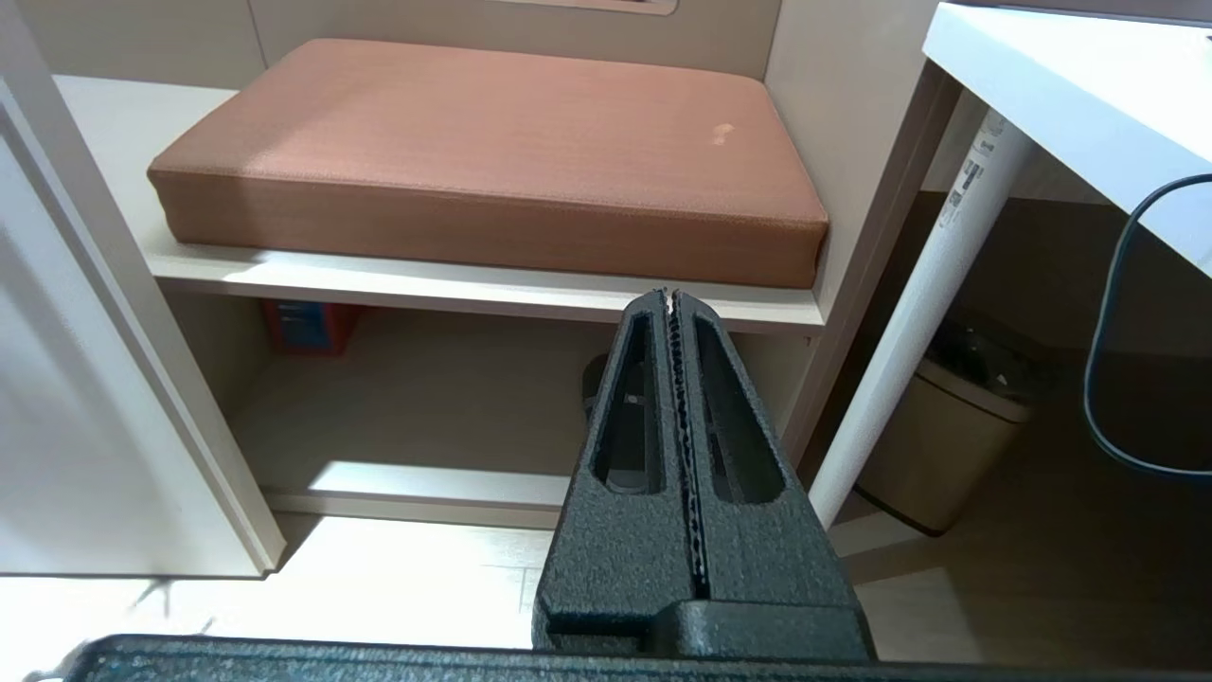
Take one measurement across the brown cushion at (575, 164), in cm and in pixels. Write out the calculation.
Real span ≈ 65.9 cm
Opposite edges: (184, 134), (811, 183)
Span in pixels = √((811 - 184)² + (183 - 134)²) = 629 px
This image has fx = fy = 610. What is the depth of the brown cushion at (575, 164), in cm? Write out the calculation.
Depth = focal length · real span / span in pixels = 610 · 65.9 / 629 = 63.9 cm
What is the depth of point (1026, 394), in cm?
74.7
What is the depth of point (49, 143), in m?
0.44
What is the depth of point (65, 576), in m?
0.79
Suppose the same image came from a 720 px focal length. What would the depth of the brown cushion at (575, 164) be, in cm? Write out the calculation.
Depth = focal length · real span / span in pixels = 720 · 65.9 / 629 = 75.4 cm
